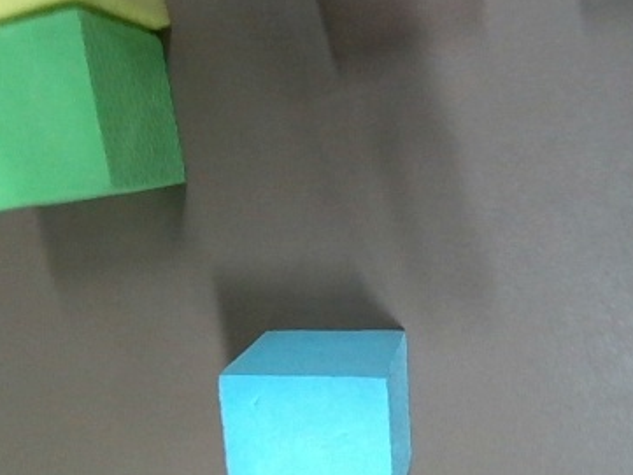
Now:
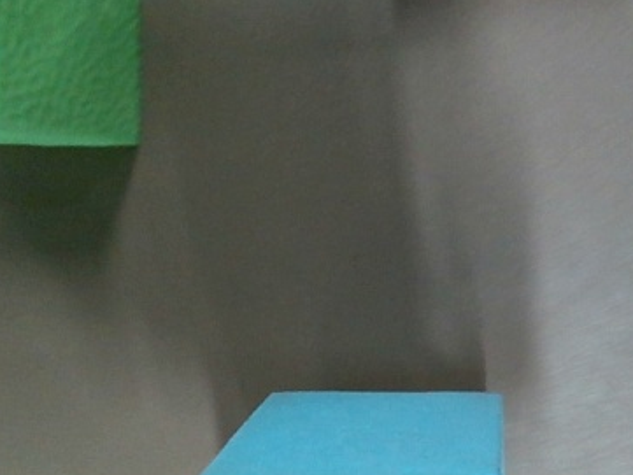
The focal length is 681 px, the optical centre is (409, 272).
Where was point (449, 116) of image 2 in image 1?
[382, 127]
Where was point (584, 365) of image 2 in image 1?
[500, 275]
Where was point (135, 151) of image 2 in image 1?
[185, 185]
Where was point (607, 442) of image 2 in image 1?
[525, 323]
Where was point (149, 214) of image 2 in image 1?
[202, 225]
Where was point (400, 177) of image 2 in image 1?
[358, 173]
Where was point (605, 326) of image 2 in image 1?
[509, 247]
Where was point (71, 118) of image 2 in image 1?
[147, 176]
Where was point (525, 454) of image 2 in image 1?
[472, 340]
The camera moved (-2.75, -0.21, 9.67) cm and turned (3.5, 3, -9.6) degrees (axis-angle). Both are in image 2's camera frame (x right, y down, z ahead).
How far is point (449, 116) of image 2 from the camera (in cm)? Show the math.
Match in image 1: (382, 127)
Lens distortion: small
Without the rotation = (382, 127) rotated by (-3.5, -3, 9.6) degrees = (368, 164)
Parallax in x = 368 − 449 = -81 px
Pixels from centre = 368 − 409 = -41 px
Depth = (focal length × move right − pixels from centre × move ahead) ÷ parallax = (681 × (-2.75) − (-41) × 9.67) ÷ (-81) = (-1872.75 − (-396.47)) ÷ (-81) = -1476.28 ÷ (-81) = 18.2 cm
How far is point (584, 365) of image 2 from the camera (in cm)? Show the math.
Match in image 1: (500, 275)
Lens distortion: small
Without the rotation = (500, 275) rotated by (-3.5, -3, 9.6) degrees = (459, 328)
Parallax in x = 459 − 584 = -125 px
Pixels from centre = 459 − 409 = 50 px
Depth = (focal length × move right − pixels from centre × move ahead) ÷ parallax = (681 × (-2.75) − 50 × 9.67) ÷ (-125) = (-1872.75 − 483.5) ÷ (-125) = -2356.25 ÷ (-125) = 18.9 cm
